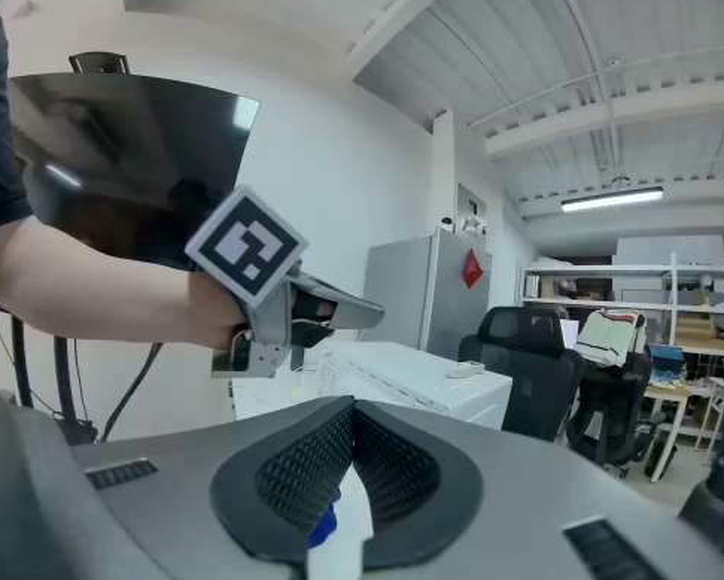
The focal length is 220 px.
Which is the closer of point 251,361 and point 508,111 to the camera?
point 251,361

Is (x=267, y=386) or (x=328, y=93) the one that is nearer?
(x=267, y=386)

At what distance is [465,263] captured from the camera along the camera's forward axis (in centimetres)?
104.8

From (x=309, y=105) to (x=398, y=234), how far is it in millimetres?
1044

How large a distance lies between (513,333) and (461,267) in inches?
14.99

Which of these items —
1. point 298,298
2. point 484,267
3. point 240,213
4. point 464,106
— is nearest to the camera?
point 240,213

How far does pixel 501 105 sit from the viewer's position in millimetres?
1427

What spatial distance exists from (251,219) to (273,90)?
1.506 metres

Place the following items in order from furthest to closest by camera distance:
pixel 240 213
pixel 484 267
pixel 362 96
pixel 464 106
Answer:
pixel 464 106, pixel 362 96, pixel 484 267, pixel 240 213

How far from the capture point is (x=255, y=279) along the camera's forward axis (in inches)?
5.74

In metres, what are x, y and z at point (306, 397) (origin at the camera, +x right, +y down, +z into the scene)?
(-0.209, 0.404, 0.787)

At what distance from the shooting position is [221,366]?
178mm

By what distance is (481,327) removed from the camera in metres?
0.914

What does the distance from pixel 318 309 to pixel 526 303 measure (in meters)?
3.528

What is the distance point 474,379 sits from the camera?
0.458 metres

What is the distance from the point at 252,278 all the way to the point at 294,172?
1223 millimetres

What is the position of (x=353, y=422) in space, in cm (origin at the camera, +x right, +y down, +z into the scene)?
(-0.4, 6.3, 9.8)

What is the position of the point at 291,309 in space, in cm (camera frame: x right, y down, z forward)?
(-5.3, 1.5, 16.4)

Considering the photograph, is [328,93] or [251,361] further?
[328,93]

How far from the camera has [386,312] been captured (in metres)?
1.183

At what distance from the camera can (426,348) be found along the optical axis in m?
0.924

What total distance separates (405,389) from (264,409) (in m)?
0.542

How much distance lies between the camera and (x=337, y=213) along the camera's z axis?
1291 millimetres
